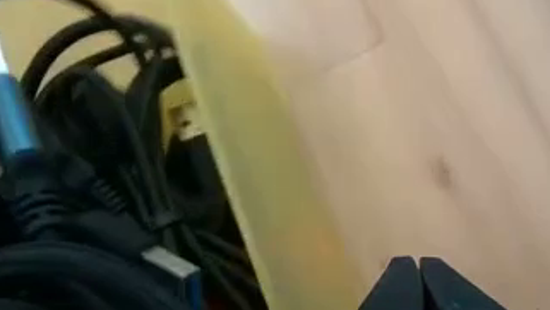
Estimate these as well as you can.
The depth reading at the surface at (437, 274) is 4 in.
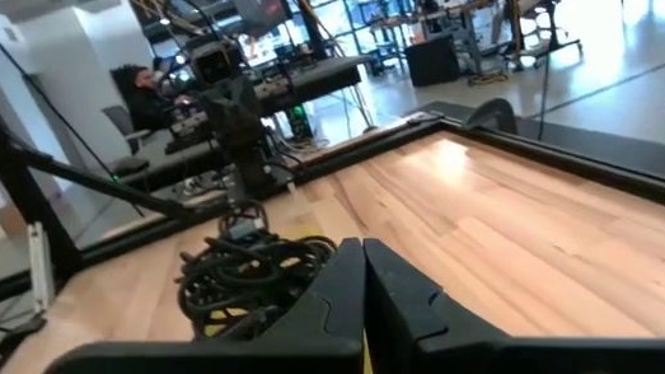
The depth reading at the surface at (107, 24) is 197 in.
